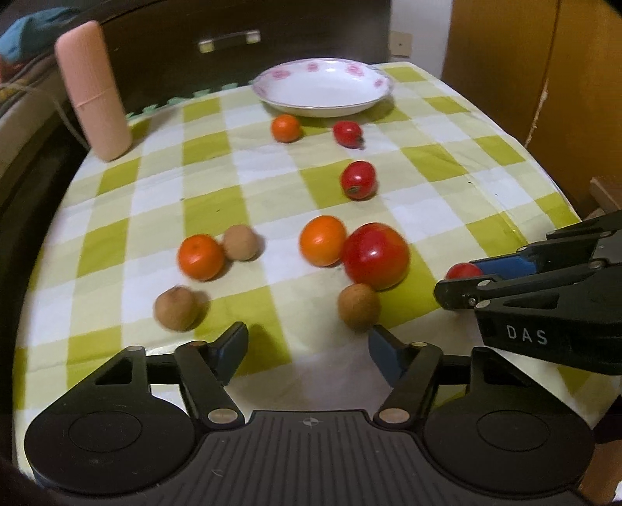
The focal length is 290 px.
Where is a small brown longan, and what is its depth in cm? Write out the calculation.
Position in the image: (357, 303)
Edge pixels: (343, 321), (375, 291)
Size in pixels = √((375 - 343)² + (321 - 291)²) = 44 px
Physical size ≈ 2.6 cm
Distance = focal length · physical size / size in pixels = 290 · 2.6 / 44 = 17.1 cm
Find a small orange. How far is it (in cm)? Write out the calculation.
Position in the image: (322, 236)
Edge pixels: (314, 265), (329, 215)
Size in pixels = √((329 - 314)² + (265 - 215)²) = 52 px
Physical size ≈ 3.4 cm
Distance = focal length · physical size / size in pixels = 290 · 3.4 / 52 = 19.0 cm
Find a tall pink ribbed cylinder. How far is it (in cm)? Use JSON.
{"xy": [102, 127], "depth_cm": 25.6}
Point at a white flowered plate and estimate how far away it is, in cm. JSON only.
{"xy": [314, 86], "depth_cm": 36.5}
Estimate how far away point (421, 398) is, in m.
0.067
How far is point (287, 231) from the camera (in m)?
0.223
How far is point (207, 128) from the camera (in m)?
0.323
